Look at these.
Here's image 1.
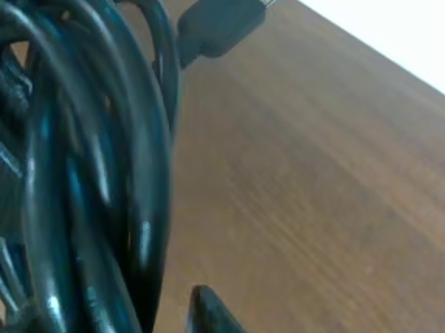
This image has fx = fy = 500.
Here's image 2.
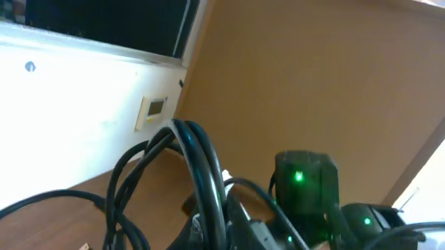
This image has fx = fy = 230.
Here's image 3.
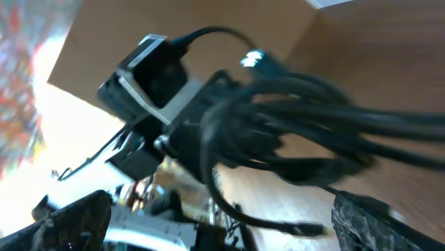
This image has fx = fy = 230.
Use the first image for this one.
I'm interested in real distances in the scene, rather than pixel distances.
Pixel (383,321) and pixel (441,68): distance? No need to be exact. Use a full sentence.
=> Measured in 3D, the distance from pixel (383,321) to pixel (441,68) is 11 in.
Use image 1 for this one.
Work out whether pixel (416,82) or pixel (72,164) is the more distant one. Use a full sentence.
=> Between pixel (416,82) and pixel (72,164), the greater distance from the camera belongs to pixel (416,82).
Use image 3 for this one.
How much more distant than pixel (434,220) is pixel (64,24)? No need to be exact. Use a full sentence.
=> Behind pixel (434,220), at a greater camera distance, sits pixel (64,24), by 72 in.
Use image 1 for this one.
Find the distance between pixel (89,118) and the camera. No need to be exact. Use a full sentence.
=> Relative to the camera, pixel (89,118) sits at a depth of 3 in.
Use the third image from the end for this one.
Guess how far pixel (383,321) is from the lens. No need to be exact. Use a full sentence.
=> Pixel (383,321) is at a depth of 16 in.
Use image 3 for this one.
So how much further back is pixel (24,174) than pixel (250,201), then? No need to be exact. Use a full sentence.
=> The front-to-back separation from pixel (250,201) back to pixel (24,174) is 71 in.
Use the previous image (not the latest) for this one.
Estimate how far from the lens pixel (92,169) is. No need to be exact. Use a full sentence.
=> Seen from the camera, pixel (92,169) lies at a depth of 26 in.
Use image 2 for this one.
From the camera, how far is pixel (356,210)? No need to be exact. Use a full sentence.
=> The depth of pixel (356,210) is 11 in.
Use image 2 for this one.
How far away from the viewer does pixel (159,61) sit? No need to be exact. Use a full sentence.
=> Measured from the camera, pixel (159,61) is 31 in away.
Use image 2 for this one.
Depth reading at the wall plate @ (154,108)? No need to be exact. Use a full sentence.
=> The distance from the camera to the wall plate @ (154,108) is 32 in.
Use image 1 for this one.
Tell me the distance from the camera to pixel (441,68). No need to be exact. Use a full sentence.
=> The distance from the camera to pixel (441,68) is 21 in.
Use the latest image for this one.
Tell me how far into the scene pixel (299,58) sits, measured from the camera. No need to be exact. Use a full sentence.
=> The photo places pixel (299,58) at a depth of 34 in.
